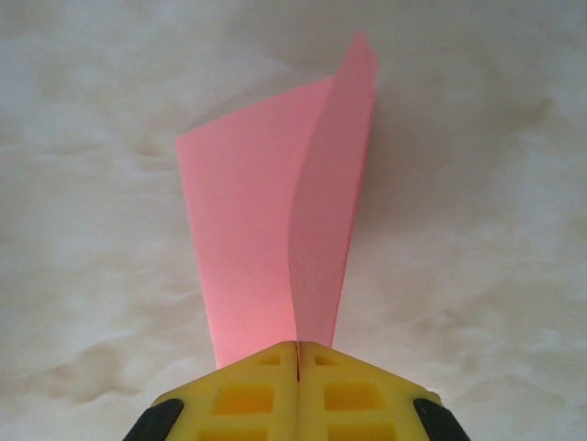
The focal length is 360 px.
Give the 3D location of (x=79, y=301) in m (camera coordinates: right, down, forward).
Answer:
(-0.100, 0.036, 0.167)

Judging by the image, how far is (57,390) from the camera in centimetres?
17.4

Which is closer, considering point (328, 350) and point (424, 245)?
point (328, 350)

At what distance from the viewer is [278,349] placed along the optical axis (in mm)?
84

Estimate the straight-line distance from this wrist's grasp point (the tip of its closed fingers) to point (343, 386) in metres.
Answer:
0.025

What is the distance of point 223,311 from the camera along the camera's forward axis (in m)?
0.157

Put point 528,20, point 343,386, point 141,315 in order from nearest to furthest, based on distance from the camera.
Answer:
point 343,386 → point 528,20 → point 141,315

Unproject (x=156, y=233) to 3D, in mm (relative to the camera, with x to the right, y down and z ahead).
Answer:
(-60, 4, 158)

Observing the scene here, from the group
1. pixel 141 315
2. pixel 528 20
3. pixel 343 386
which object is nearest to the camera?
pixel 343 386

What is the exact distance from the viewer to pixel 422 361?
0.483ft

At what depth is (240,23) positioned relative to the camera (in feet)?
0.470

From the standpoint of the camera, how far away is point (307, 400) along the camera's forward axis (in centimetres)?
6.4

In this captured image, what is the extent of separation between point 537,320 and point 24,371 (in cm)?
23.3

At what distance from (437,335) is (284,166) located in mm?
92

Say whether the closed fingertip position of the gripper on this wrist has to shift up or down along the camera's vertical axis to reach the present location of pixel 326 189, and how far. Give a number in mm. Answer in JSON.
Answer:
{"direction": "up", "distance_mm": 49}

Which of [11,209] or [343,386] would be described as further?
[11,209]

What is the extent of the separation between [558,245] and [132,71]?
0.184 m

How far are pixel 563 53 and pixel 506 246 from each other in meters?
0.072

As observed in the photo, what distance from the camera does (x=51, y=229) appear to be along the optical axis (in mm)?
165

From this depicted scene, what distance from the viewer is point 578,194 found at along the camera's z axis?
13.2 centimetres

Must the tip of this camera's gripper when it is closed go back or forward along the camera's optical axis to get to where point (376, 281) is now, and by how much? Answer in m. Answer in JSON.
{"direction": "forward", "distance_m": 0.053}

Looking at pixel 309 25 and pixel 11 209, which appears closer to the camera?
pixel 309 25

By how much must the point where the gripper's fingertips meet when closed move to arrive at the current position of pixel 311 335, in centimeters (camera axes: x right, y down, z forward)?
(0.7, 1.1, 5.7)

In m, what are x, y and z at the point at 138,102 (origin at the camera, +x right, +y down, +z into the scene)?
(-0.066, -0.052, 0.153)

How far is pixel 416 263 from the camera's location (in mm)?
143

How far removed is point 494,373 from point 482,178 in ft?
0.256

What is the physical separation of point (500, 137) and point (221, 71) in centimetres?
11.2
